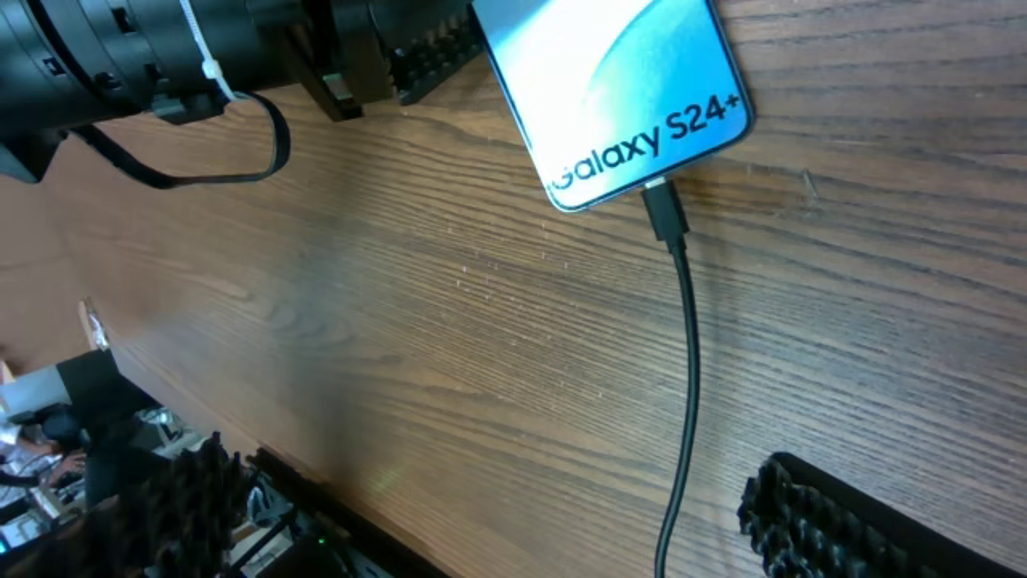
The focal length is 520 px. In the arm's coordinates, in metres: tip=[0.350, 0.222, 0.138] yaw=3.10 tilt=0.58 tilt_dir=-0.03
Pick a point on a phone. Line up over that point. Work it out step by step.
Phone: at (618, 74)
Spot straight below the gripper: (713, 245)
Gap right in the picture ≈ -0.038 m
Gap up in the picture ≈ 0.062 m
Picture right, in the arm's axes = (cos(yaw), sin(yaw)) = (cos(3.10), sin(3.10)) = (-0.999, 0.042)
Picture up, in the arm's axes = (-sin(yaw), cos(yaw)) = (-0.042, -0.999)
Move = gap right × picture right + gap up × picture up = -0.038 × (-0.999, 0.042) + 0.062 × (-0.042, -0.999) = (0.035, -0.064) m
Goal = tip + move = (0.350, 0.222) + (0.035, -0.064) = (0.385, 0.158) m
Length of the move = √(0.035² + (-0.064)²) = 0.073 m
Lined up before moving (within 0.02 m)? 0.073 ≥ 0.02, so no
